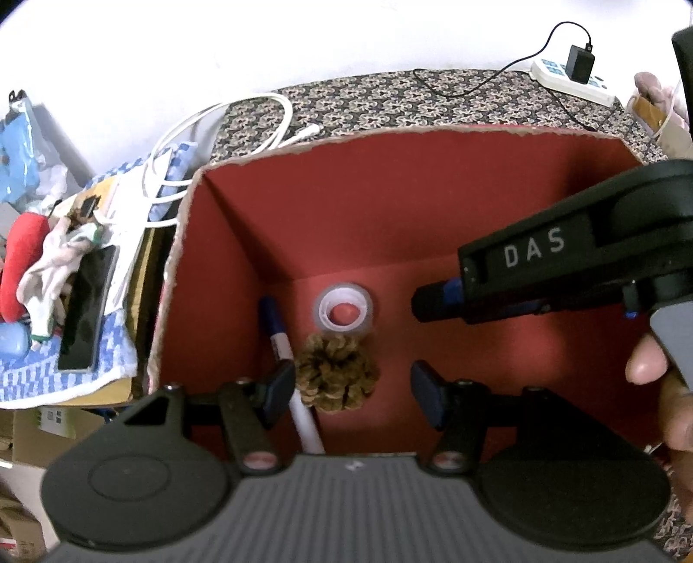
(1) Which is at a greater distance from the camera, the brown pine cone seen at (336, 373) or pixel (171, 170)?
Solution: Pixel (171, 170).
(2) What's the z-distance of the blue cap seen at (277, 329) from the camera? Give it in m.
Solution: 0.232 m.
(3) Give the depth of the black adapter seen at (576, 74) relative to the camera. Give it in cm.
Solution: 37.5 cm.
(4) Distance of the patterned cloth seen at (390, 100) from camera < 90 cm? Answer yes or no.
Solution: Yes.
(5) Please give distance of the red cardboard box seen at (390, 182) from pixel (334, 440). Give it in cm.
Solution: 17.3 cm.
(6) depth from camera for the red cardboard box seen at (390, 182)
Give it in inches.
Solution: 7.5 in.
